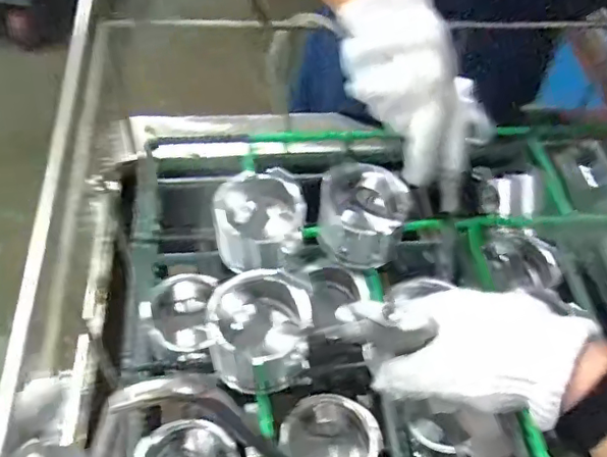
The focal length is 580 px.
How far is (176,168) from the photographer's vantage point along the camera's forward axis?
790 millimetres

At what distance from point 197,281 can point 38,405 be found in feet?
1.04

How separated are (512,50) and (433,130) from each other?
0.43 metres

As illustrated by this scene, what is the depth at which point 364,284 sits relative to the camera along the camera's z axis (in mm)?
668

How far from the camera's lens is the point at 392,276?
0.79m

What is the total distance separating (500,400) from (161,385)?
0.20 metres

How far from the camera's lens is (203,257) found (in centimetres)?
78.7

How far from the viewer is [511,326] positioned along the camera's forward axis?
35.3cm

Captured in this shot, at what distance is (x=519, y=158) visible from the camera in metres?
0.78

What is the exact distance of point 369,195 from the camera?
2.186 feet

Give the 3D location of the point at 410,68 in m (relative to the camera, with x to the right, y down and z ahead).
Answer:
(0.092, -0.136, 0.497)

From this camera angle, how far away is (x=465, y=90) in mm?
506

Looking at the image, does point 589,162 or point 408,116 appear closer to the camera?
point 408,116

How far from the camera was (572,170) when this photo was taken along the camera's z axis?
824mm

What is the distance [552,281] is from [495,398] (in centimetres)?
43.2

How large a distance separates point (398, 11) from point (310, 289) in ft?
1.05

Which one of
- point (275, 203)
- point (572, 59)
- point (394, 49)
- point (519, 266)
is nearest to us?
point (394, 49)

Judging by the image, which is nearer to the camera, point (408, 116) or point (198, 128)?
point (408, 116)

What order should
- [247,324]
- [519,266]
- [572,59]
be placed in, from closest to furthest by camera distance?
[247,324]
[519,266]
[572,59]

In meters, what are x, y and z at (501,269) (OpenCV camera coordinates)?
(0.253, 0.053, 0.745)

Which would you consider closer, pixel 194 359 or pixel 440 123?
pixel 440 123

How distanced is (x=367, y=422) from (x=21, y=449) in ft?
1.09

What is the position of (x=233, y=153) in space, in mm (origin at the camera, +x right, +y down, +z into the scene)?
(-94, -101, 786)
